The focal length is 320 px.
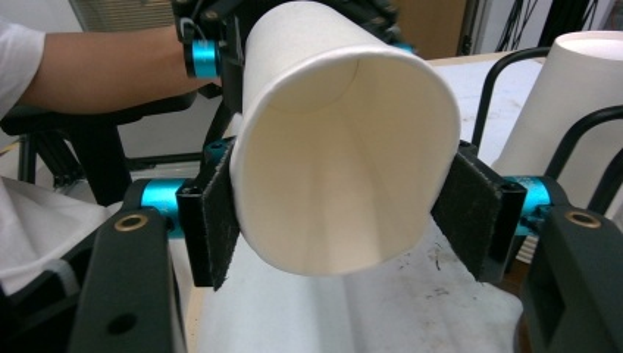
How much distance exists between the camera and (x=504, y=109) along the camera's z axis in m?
0.41

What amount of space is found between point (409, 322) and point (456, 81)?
0.42m

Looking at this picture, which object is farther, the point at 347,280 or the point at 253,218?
the point at 347,280

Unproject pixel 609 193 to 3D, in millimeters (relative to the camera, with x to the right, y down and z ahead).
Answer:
(118, 7, 126)

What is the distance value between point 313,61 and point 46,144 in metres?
1.62

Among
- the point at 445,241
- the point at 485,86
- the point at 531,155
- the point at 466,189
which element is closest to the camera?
the point at 466,189

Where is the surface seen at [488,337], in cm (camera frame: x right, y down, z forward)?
(10.5, 9.6, 18.8)

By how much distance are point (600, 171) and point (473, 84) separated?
14.12 inches

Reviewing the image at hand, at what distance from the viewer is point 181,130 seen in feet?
5.82

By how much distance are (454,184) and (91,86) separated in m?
0.37

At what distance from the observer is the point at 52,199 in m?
0.33

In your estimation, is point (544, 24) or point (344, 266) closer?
point (344, 266)

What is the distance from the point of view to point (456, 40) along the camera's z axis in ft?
6.39

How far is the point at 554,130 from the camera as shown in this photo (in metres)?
0.17

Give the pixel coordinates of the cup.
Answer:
[346, 147]

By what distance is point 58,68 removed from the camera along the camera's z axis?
12.50 inches

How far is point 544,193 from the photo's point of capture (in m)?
0.08

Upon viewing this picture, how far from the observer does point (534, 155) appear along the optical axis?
18.4 cm
